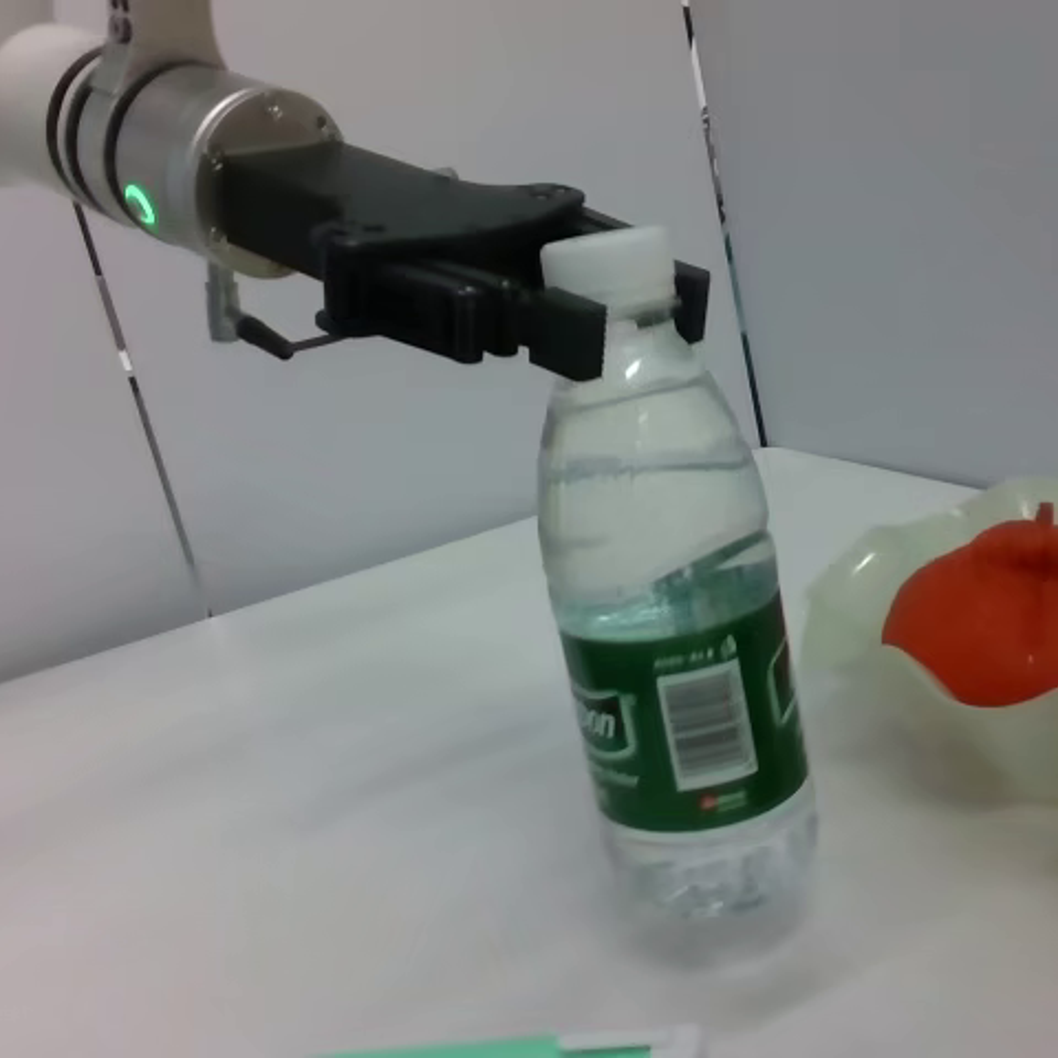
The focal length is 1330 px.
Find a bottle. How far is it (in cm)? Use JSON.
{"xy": [671, 662], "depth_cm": 34.1}
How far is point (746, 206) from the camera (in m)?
0.90
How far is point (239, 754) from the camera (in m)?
0.61
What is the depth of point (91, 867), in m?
0.53
